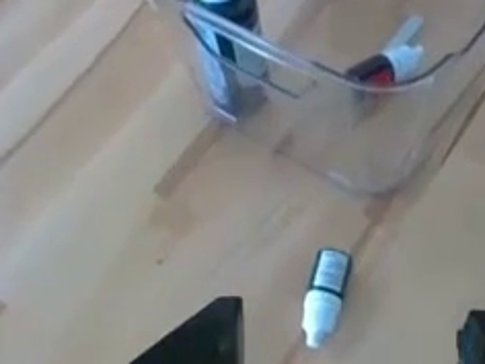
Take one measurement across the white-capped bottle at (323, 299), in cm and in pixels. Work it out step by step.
Physical span ≈ 4.9 cm
Endpoints: (313, 347), (335, 249)
Span in pixels = √((335 - 313)² + (347 - 249)²) = 100 px
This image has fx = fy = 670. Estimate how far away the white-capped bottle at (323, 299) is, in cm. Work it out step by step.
Depth = focal length · physical span / span in pixels = 670 · 4.9 / 100 = 32.8 cm
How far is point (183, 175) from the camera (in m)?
0.381
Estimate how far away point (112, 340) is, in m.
0.336
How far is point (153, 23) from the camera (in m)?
0.441
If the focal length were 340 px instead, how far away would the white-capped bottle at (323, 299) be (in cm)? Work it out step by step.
Depth = focal length · physical span / span in pixels = 340 · 4.9 / 100 = 16.7 cm
